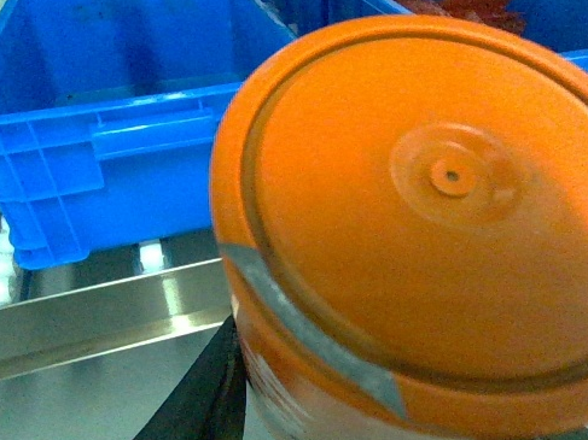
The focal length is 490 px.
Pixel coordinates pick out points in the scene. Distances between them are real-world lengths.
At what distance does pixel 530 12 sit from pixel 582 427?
90.2cm

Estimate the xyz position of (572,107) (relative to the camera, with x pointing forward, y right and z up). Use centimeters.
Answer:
(6.3, 3.7, 1.5)

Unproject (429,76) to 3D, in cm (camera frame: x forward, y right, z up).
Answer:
(6.2, 1.7, 1.8)

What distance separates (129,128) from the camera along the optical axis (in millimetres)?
391

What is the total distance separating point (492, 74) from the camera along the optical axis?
0.206 feet

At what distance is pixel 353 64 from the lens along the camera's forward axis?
6.2cm

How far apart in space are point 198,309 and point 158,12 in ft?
1.619

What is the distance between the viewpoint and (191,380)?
79 millimetres

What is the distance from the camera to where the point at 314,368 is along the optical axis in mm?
63

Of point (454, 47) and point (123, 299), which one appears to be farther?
point (123, 299)

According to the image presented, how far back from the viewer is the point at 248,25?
67.4 centimetres

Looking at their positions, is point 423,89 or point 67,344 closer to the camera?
point 423,89

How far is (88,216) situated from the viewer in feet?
1.470

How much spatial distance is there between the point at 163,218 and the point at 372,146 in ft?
1.444

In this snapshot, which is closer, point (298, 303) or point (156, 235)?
point (298, 303)

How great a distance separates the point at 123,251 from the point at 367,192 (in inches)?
18.93

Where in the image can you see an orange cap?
[430,217]

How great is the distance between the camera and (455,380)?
0.061 m
